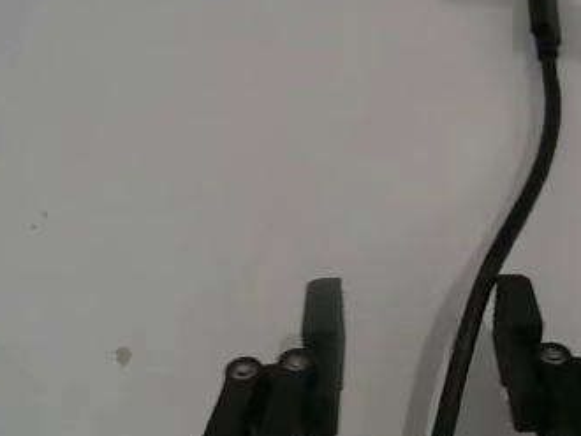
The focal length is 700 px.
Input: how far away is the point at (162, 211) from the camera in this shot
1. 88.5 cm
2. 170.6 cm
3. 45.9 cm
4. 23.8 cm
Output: 4.
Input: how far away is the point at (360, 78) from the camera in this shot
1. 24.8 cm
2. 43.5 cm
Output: 1.
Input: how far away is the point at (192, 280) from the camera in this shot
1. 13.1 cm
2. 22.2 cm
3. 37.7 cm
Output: 2.
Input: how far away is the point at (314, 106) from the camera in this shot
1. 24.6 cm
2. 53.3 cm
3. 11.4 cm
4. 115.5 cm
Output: 1.
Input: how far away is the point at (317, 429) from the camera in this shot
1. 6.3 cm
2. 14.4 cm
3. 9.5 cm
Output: 2.
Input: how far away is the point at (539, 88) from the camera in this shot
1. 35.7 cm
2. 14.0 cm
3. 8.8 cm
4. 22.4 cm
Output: 4.
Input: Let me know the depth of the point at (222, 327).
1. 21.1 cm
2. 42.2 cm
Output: 1.
